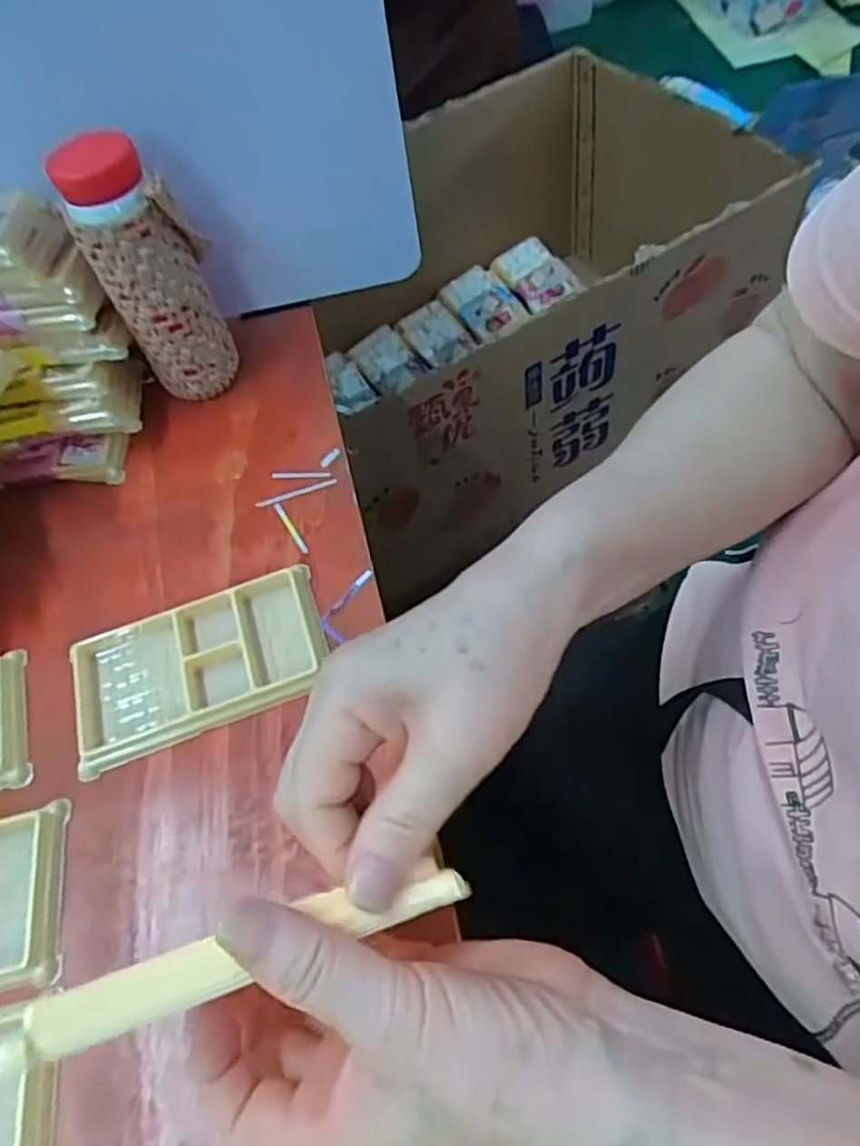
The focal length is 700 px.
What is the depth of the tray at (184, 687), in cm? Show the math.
Opposite edges: (75, 714), (321, 624)
Real span ≈ 14.0 cm
Span in the image = √((321 − 75)² + (714 − 624)²) = 262 px
Depth = focal length × real span / span in the image = 700 × 14.0 / 262 = 37.4 cm
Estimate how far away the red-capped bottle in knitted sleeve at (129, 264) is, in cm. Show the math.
Opposite edges: (75, 136), (227, 389)
Real span ≈ 18.4 cm
Span in the image = √((227 − 75)² + (389 − 136)²) = 295 px
Depth = focal length × real span / span in the image = 700 × 18.4 / 295 = 43.7 cm
